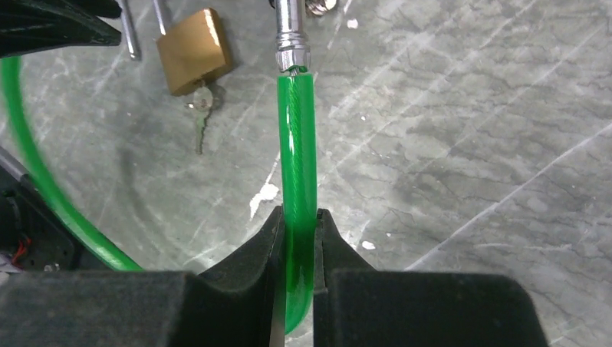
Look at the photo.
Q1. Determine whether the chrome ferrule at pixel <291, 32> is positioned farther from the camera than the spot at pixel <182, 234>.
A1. No.

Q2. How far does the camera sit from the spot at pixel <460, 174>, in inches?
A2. I'd say 7 inches.

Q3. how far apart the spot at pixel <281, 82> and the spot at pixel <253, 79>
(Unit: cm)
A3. 14 centimetres

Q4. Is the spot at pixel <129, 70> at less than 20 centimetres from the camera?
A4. No.

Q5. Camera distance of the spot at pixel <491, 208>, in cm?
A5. 18 centimetres, roughly.

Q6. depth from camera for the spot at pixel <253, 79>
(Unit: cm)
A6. That's 24 centimetres.

